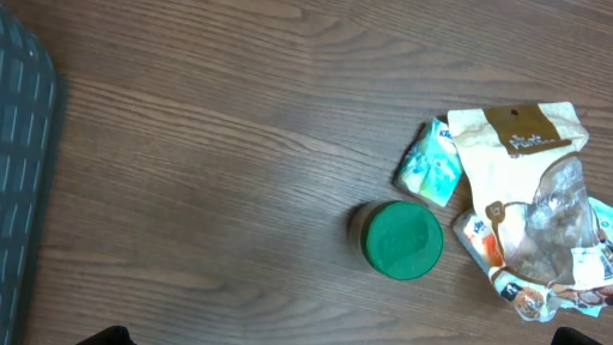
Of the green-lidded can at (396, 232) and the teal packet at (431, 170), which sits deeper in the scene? The teal packet.
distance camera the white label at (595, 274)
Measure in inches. 14.1 in.
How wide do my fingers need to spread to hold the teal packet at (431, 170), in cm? 5.3 cm.
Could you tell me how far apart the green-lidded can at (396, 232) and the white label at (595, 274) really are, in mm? 203 mm.
